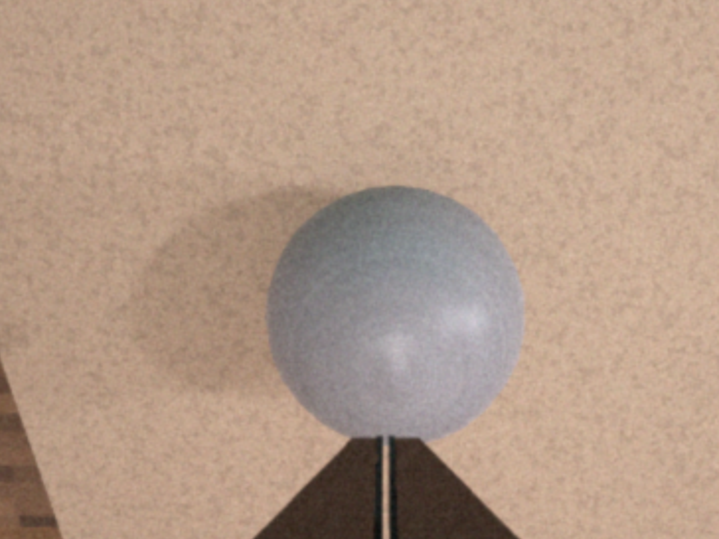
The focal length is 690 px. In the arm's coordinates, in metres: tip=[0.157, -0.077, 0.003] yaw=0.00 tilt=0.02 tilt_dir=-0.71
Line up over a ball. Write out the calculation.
Ball: pixel (396, 314)
Spot straight below the gripper: (382, 313)
Gap right in the image ≈ 0.002 m
Gap up in the image ≈ -0.001 m
Image right, in the arm's axes = (cos(yaw), sin(yaw)) = (cos(0.00), sin(0.00)) = (1.000, 0.000)
Image up, in the arm's axes = (-sin(yaw), cos(yaw)) = (0.000, 1.000)
Move = gap right × image right + gap up × image up = 0.002 × (1.000, 0.000) + (-0.001) × (0.000, 1.000) = (0.002, -0.001) m
Target = tip + move = (0.157, -0.077) + (0.002, -0.001) = (0.159, -0.078) m
Distance to move = √(0.002² + (-0.001)²) = 0.002 m
Already lined up (within 0.02 m)? 0.002 < 0.02, so yes
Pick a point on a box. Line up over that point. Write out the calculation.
Box: pixel (322, 64)
Spot straight below the gripper: (382, 313)
Gap right in the image ≈ -0.016 m
Gap up in the image ≈ 0.046 m
Image right, in the arm's axes = (cos(yaw), sin(yaw)) = (cos(0.00), sin(0.00)) = (1.000, 0.000)
Image up, in the arm's axes = (-sin(yaw), cos(yaw)) = (0.000, 1.000)
Move = gap right × image right + gap up × image up = -0.016 × (1.000, 0.000) + 0.046 × (0.000, 1.000) = (-0.016, 0.046) m
Target = tip + move = (0.157, -0.077) + (-0.016, 0.046) = (0.141, -0.031) m
Distance to move = √((-0.016)² + 0.046²) = 0.049 m
Already lined up (within 0.02 m)? 0.049 ≥ 0.02, so no
